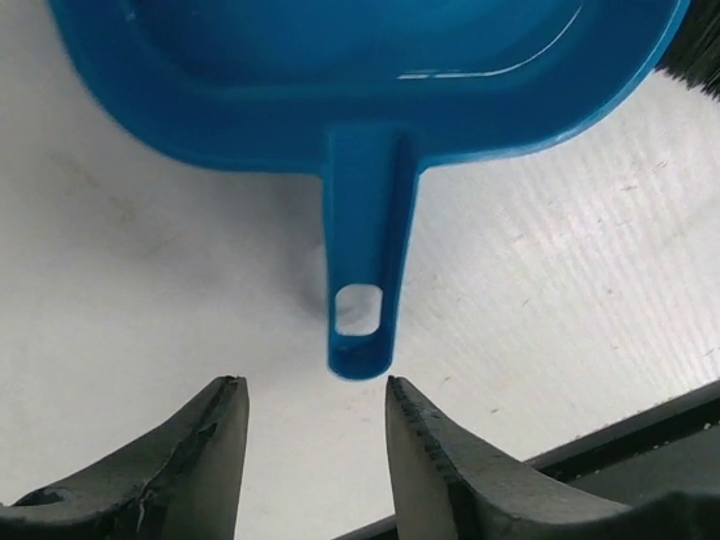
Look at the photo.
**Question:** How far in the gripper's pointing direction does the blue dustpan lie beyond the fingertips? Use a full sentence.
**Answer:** To be level with the blue dustpan, the gripper must still advance 42mm.

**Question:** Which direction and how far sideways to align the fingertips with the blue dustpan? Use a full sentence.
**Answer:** The horizontal offset in the image from the tool tip to the blue dustpan is 6mm right.

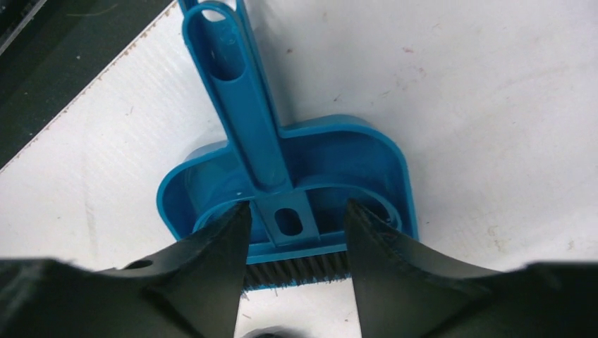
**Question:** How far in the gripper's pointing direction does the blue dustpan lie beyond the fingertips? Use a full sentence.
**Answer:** To be level with the blue dustpan, the gripper must still advance 7mm.

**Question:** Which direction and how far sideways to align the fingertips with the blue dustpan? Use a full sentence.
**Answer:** The horizontal offset in the image from the tool tip to the blue dustpan is 3mm right.

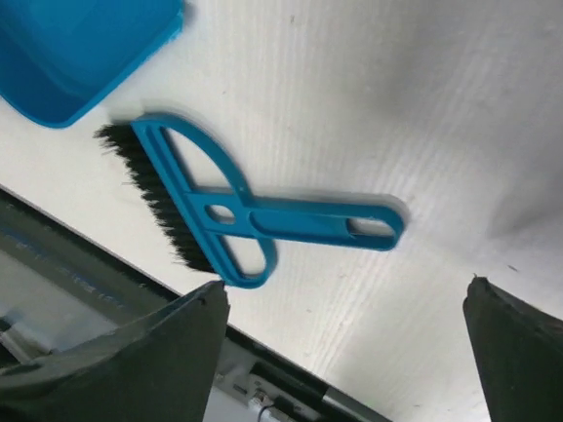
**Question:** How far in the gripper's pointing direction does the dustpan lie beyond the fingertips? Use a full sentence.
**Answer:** To be level with the dustpan, the gripper must still advance 114mm.

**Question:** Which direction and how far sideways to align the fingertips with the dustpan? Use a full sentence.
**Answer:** The horizontal offset in the image from the tool tip to the dustpan is 140mm left.

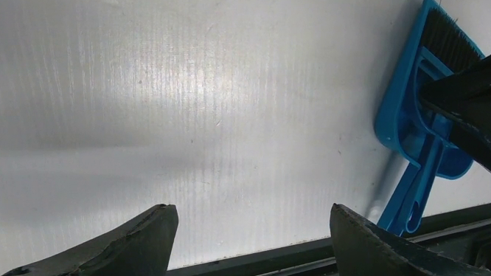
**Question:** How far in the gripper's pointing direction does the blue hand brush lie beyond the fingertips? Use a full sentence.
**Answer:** To be level with the blue hand brush, the gripper must still advance 139mm.

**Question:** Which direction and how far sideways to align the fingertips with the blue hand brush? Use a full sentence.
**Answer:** The horizontal offset in the image from the tool tip to the blue hand brush is 134mm right.

